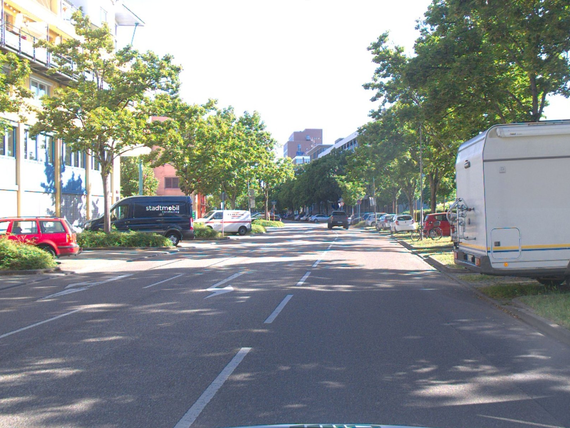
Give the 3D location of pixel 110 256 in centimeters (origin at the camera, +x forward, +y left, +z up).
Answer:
(2328, 695, -160)

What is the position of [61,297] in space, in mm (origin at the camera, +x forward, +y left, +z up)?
(11932, 4556, -1626)

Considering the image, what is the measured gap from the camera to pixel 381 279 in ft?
45.7

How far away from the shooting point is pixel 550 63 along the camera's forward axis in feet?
33.1

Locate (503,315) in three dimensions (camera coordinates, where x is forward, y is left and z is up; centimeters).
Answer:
(895, -343, -151)

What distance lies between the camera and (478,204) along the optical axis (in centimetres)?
1059

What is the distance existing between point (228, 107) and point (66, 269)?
1480 inches

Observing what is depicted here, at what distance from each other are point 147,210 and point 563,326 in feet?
78.1

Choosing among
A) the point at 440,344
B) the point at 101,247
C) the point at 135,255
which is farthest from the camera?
the point at 101,247

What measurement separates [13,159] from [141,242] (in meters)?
9.51

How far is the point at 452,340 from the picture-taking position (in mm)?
7075

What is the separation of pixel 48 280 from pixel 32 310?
18.3 ft

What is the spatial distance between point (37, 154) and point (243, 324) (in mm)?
29221

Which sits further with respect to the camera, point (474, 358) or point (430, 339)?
point (430, 339)

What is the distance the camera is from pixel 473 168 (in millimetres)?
10809

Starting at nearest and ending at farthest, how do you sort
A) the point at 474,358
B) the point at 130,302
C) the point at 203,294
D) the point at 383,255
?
1. the point at 474,358
2. the point at 130,302
3. the point at 203,294
4. the point at 383,255

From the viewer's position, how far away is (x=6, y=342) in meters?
7.51

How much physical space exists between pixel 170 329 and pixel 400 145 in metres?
34.4

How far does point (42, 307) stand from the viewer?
1055cm

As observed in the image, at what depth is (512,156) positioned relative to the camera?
32.5 ft

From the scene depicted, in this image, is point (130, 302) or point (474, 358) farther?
point (130, 302)

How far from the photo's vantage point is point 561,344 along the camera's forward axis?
6.84m

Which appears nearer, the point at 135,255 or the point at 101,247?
the point at 135,255
